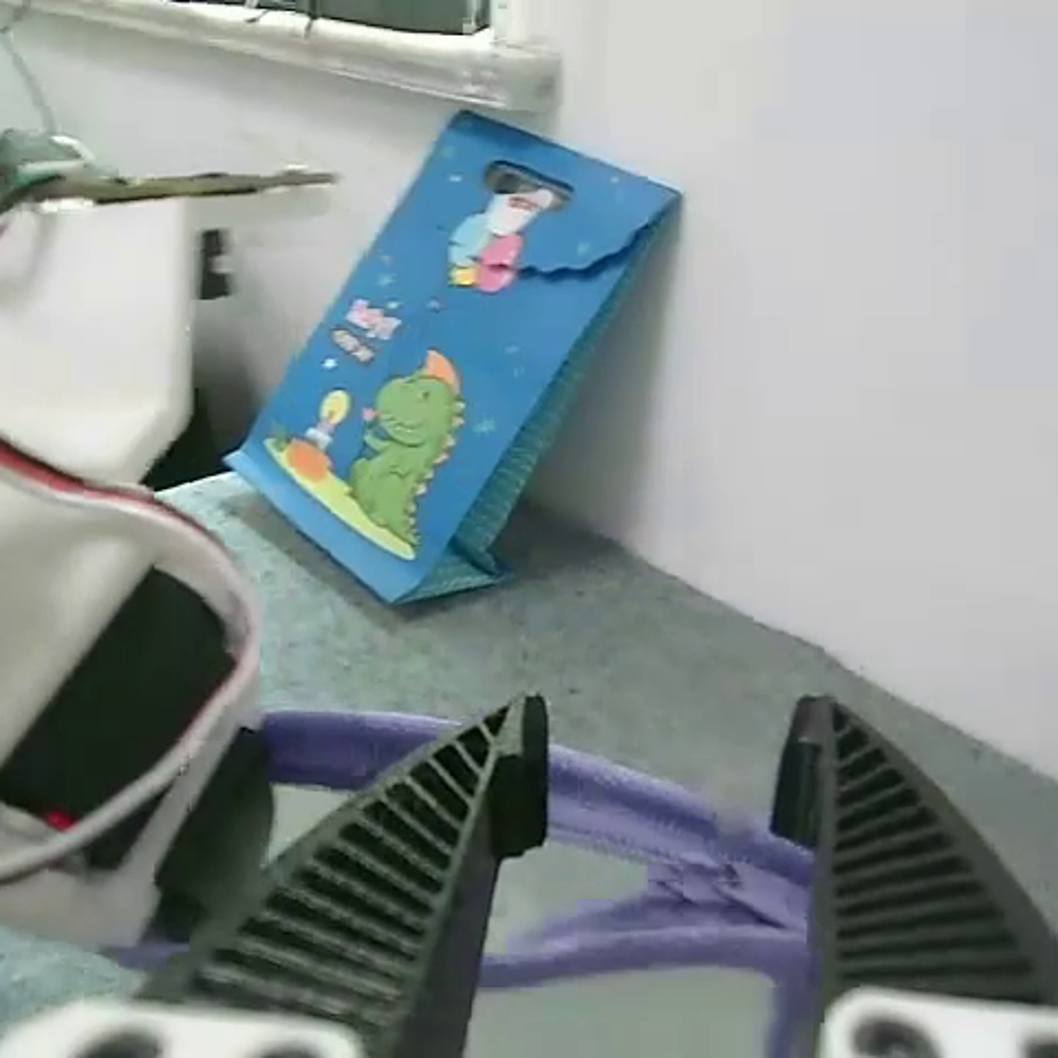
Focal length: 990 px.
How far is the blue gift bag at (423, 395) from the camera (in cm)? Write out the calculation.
Physical size ≈ 28.7 cm
Edge pixels: (340, 563), (551, 141)
Size in the image = √((551 − 340)² + (563 − 141)²) = 472 px
Distance = focal length × physical size ÷ size in the image = 990 × 28.7 ÷ 472 = 60.2 cm
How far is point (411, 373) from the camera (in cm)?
60.1
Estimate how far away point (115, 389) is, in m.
0.14
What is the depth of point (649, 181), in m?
0.56
